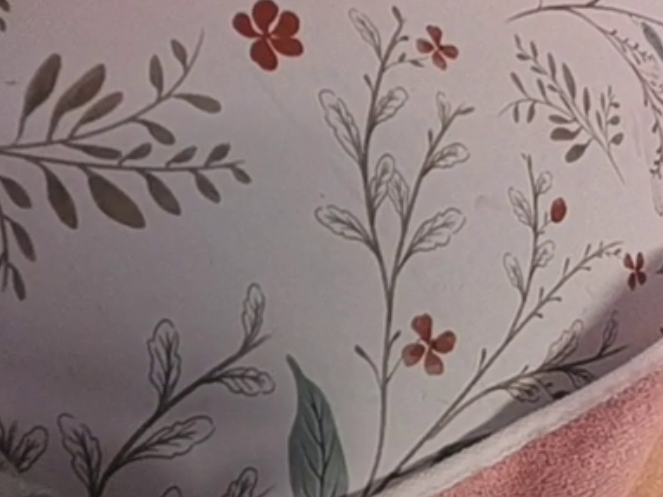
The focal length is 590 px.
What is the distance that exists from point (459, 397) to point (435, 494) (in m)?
0.024

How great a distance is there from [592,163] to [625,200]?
0.018m

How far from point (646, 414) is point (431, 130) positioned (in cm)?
11.0

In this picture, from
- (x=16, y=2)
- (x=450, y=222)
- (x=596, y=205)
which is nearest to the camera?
(x=16, y=2)

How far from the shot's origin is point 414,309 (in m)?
0.132

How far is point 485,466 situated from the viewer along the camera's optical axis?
0.133 metres

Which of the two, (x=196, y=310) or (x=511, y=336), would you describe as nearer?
(x=196, y=310)

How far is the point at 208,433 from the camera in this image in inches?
4.28

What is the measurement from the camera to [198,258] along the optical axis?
113 mm

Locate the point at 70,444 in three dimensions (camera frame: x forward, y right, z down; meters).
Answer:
(0.097, -0.048, 0.035)

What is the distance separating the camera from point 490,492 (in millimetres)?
133

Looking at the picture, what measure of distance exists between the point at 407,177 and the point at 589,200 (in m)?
0.064

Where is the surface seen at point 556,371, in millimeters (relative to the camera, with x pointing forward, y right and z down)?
(148, 60, 33)

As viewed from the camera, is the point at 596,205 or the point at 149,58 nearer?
the point at 149,58

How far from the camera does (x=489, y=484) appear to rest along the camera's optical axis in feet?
0.437

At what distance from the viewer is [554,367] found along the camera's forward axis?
0.148 metres

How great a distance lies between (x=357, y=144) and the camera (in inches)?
5.17

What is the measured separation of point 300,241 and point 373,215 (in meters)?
0.019

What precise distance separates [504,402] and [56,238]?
110mm

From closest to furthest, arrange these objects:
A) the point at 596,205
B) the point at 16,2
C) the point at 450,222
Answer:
the point at 16,2 → the point at 450,222 → the point at 596,205

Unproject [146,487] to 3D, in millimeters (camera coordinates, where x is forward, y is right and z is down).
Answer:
(102, -35, 45)

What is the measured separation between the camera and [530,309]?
0.482ft

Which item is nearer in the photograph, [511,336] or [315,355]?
[315,355]
